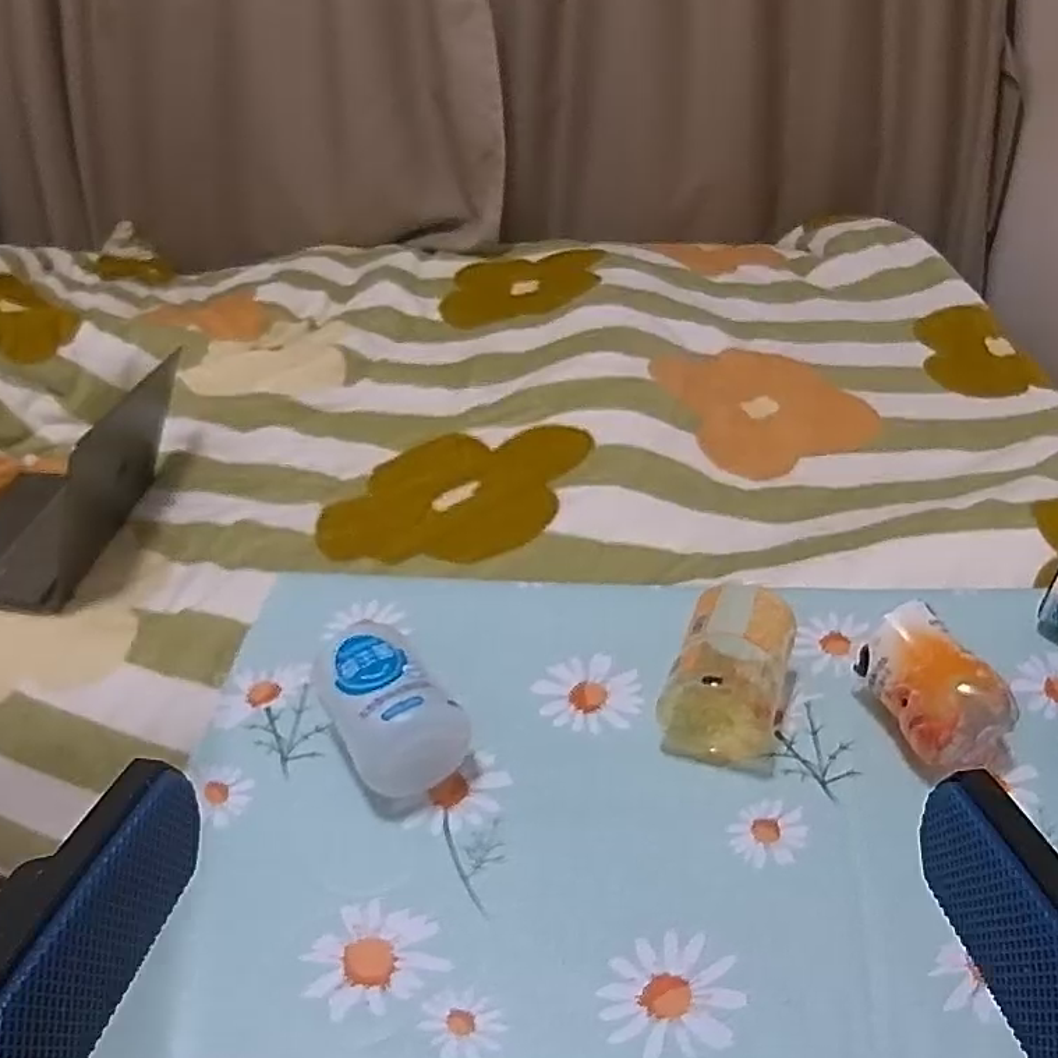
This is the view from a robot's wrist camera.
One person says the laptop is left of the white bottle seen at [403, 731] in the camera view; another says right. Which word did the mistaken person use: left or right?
right
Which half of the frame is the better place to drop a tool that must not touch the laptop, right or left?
right
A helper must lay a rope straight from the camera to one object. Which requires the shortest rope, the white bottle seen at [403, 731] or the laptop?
the white bottle
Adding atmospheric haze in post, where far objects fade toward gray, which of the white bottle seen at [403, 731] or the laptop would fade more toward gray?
the laptop
